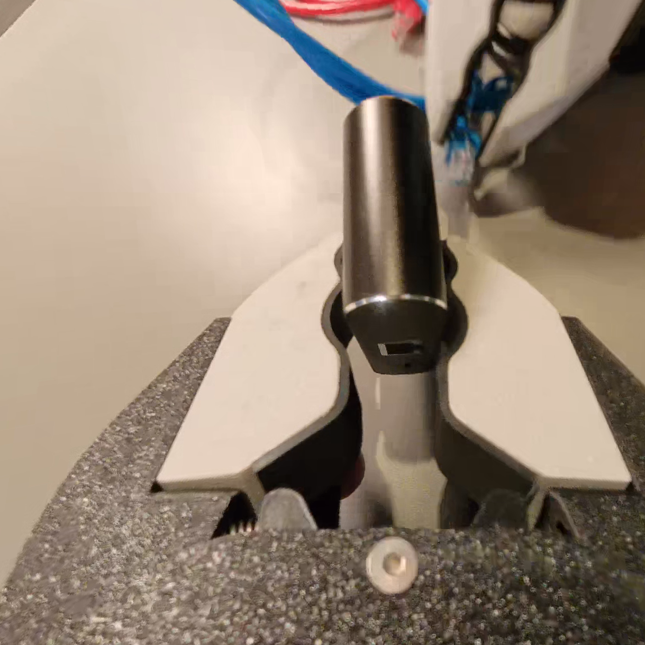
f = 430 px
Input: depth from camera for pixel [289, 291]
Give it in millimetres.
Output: 104 mm
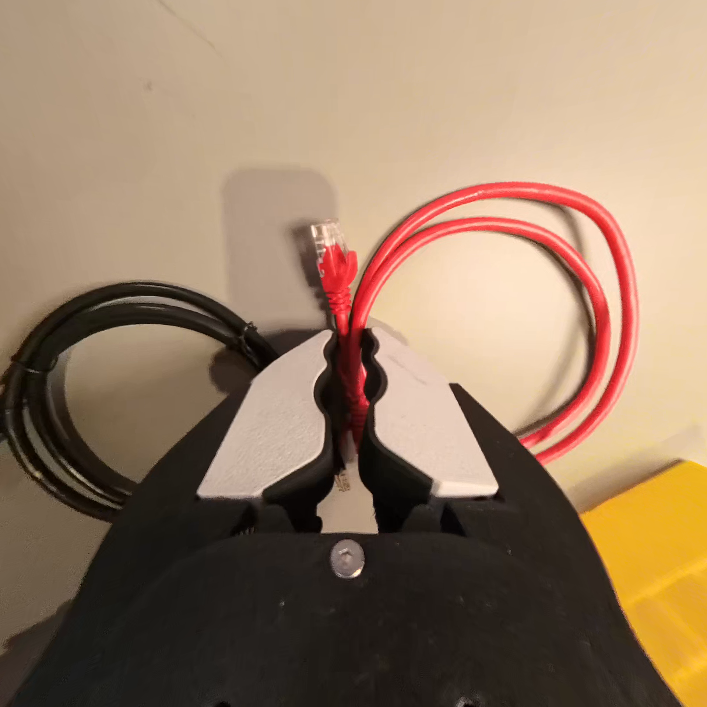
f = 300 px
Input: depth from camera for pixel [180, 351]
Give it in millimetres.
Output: 143 mm
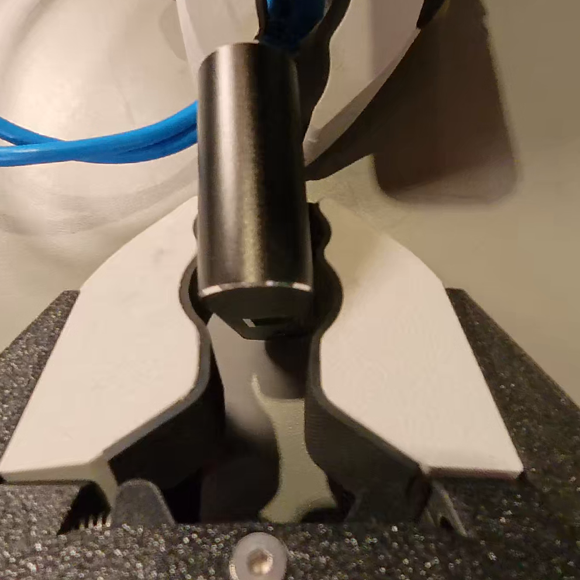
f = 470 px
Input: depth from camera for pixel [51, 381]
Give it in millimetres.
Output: 74 mm
